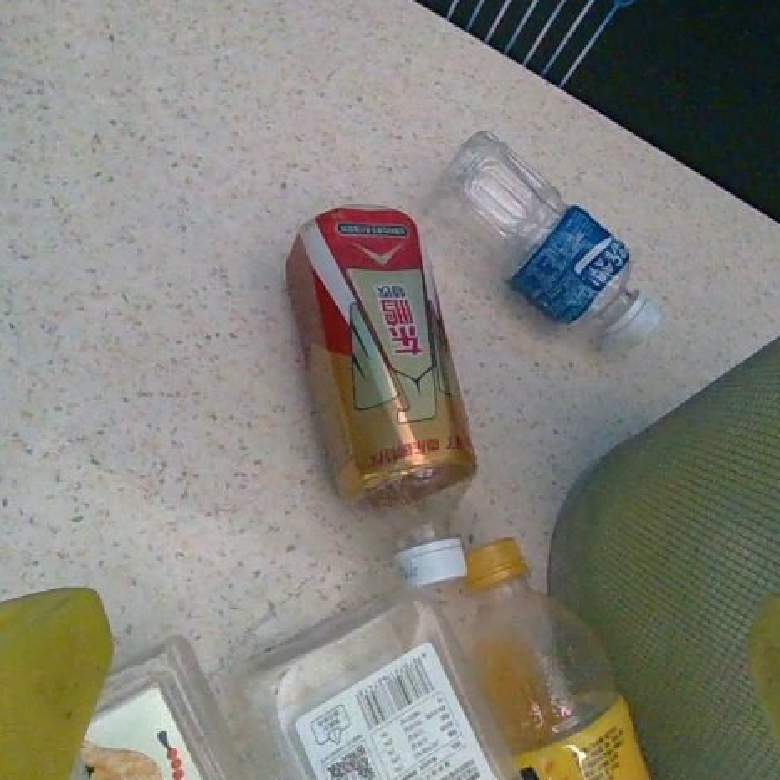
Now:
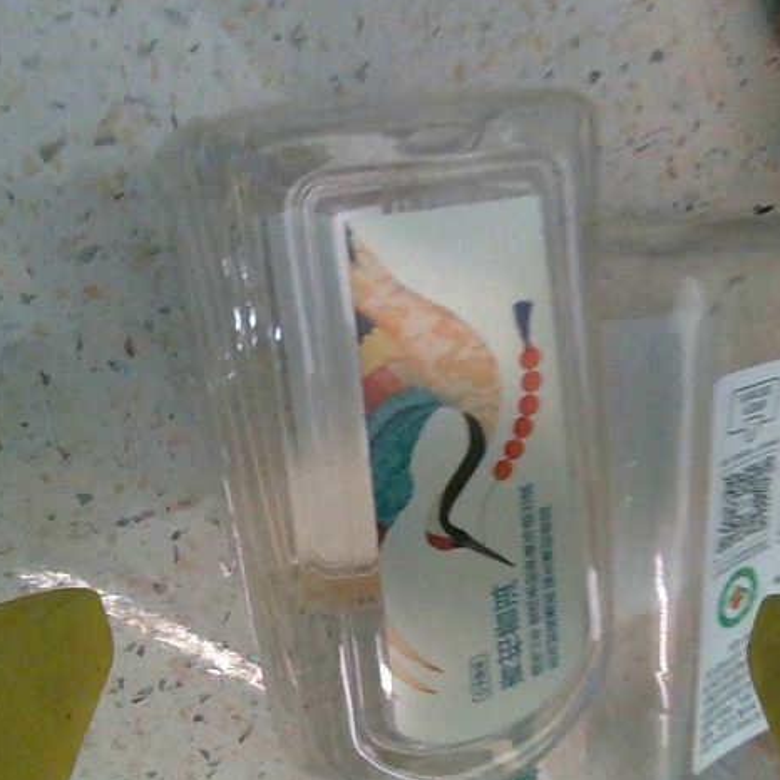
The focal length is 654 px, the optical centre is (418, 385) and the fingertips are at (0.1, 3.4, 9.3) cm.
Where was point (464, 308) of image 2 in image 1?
[134, 745]
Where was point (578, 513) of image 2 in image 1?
out of view
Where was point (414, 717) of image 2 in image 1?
out of view
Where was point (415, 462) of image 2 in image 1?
out of view
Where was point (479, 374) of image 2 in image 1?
[148, 770]
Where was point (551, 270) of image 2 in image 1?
[173, 713]
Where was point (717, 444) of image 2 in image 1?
[311, 753]
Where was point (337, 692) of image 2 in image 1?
out of view
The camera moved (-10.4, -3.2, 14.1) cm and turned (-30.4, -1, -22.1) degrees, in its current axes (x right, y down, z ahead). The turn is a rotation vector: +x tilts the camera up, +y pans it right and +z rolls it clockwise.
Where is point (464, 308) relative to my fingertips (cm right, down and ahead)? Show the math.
Same point in image 1: (134, 745)
Lens distortion: small
With the camera's turn undone = (134, 745) rotated by (30.4, 1, 22.1) degrees = (131, 259)
Parallax in x = 131 - 464 = -333 px
Pixels from centre = 131 - 418 = -287 px
Depth = (focal length × move right - pixels from centre × move ahead) / parallax = (654 × (-10.4) - (-287) × 14.1) / (-333) = (-6801.6 - (-4046.7)) / (-333) = -2754.9 / (-333) = 8.3 cm
Right of the camera = (x - centre x) × depth / focal length = (464 - 418) × 8.3 / 654 = 0.6 cm
Down from the camera = (y - centre y) × depth / focal length = (308 - 385) × 8.3 / 654 = -1.0 cm
Offset = (right, down, depth) - fingertips = (0.6, -1.0, 8.3) - (0.1, 3.4, 9.3) = (0.5, -4.4, -1.0) cm
Is that point where the fingertips would close? no
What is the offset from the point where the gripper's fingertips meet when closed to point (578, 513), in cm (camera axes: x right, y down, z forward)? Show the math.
Same point in image 1: out of view, so can't triangulate
Estimated depth ≈ 9.5 cm
Right of the camera = (x - centre x) × depth / focal length = (578 - 418) × 9.5 / 654 = 2.3 cm
Down from the camera = (y - centre y) × depth / focal length = (513 - 385) × 9.5 / 654 = 1.9 cm
Offset = (right, down, depth) - fingertips = (2.3, 1.9, 9.5) - (0.1, 3.4, 9.3) = (2.2, -1.5, 0.2) cm
Is that point where the fingertips would close? maybe
